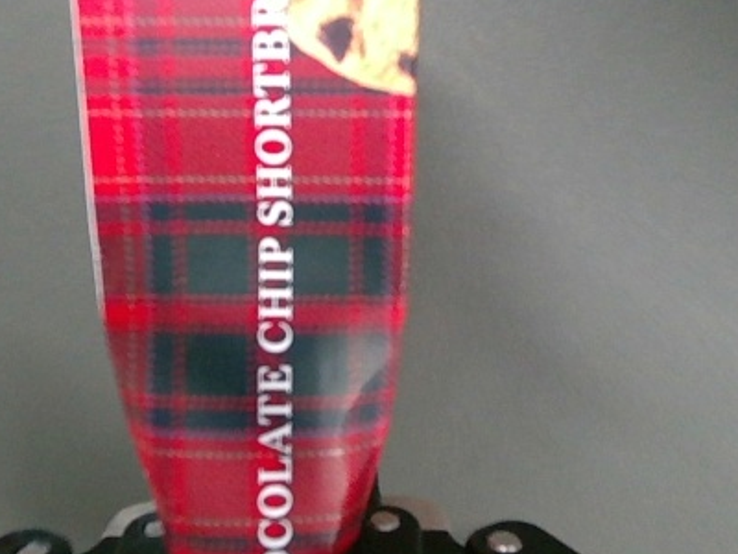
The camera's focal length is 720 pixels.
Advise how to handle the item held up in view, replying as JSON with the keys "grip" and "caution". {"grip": "gentle, even pressure on the sides", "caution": "avoid squeezing hard, as the contents may crumble"}
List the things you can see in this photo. A red tartan shortbread package and parts of a black gripper, against a plain grey background.
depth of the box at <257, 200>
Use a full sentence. From the viewpoint of this photo, the box at <257, 200> is 8.8 cm away.
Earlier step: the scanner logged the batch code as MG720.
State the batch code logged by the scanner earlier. Batch code MG720
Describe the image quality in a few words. Slightly soft and grainy, but readable.
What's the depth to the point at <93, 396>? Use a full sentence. The distance between the lens and the point at <93, 396> is 24.3 cm.
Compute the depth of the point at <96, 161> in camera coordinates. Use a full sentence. In this image, the depth of the point at <96, 161> is roughly 8.6 cm.
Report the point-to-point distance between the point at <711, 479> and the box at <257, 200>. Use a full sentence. The actual distance between the point at <711, 479> and the box at <257, 200> is close to 23.4 cm.
